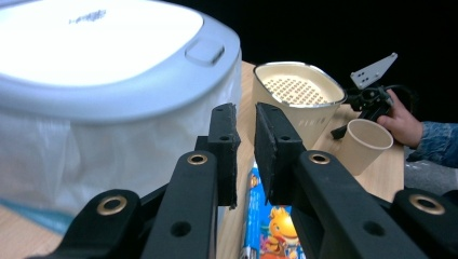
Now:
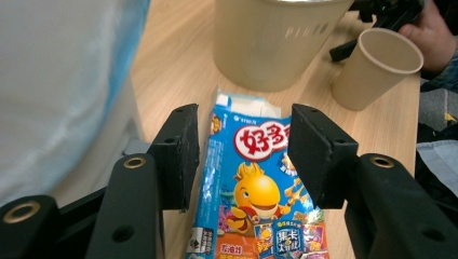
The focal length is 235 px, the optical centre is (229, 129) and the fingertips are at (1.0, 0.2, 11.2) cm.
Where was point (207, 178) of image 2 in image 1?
[250, 216]
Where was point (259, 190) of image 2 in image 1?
[286, 226]
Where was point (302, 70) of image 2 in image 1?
[312, 145]
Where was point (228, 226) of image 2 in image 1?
[267, 248]
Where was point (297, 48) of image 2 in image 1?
[307, 131]
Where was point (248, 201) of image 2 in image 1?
[279, 232]
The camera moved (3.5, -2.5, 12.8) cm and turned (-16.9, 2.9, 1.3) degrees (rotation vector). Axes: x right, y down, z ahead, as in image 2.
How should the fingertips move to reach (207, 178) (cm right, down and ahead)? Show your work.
In image 1: (250, 216)
Lens distortion: small
Corrected for the turn = (250, 216) rotated by (16.9, -2.9, -1.3) degrees = (238, 143)
Parallax in y = 143 − 178 = -35 px
Pixels from centre = 143 − 129 = 14 px
Depth = (focal length × move down − pixels from centre × move ahead) ÷ parallax = (235 × (-2.5) − 14 × 12.8) ÷ (-35) = (-587.5 − 179.2) ÷ (-35) = -766.7 ÷ (-35) = 21.9 cm
Right of the camera = (x − centre x) × depth ÷ focal length = (207 − 229) × 21.9 ÷ 235 = -2.1 cm
Down from the camera = (y − centre y) × depth ÷ focal length = (178 − 129) × 21.9 ÷ 235 = 4.6 cm
From the fingertips = (right, down, depth) − fingertips = (-2.1, 4.6, 21.9) − (1.0, 0.2, 11.2) = (-3.1, 4.4, 10.7) cm
Would closing now pinch that exact spot? no
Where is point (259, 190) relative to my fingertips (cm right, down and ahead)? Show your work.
In image 1: (286, 226)
Lens distortion: small
Corrected for the turn = (286, 226) rotated by (16.9, -2.9, -1.3) degrees = (271, 150)
Parallax in y = 150 − 190 = -40 px
Pixels from centre = 150 − 129 = 21 px
Depth = (focal length × move down − pixels from centre × move ahead) ÷ parallax = (235 × (-2.5) − 21 × 12.8) ÷ (-40) = (-587.5 − 268.8) ÷ (-40) = -856.3 ÷ (-40) = 21.4 cm
Right of the camera = (x − centre x) × depth ÷ focal length = (259 − 229) × 21.4 ÷ 235 = 2.7 cm
Down from the camera = (y − centre y) × depth ÷ focal length = (190 − 129) × 21.4 ÷ 235 = 5.6 cm
From the fingertips = (right, down, depth) − fingertips = (2.7, 5.6, 21.4) − (1.0, 0.2, 11.2) = (1.7, 5.4, 10.2) cm
Would closing now pinch that exact spot? no
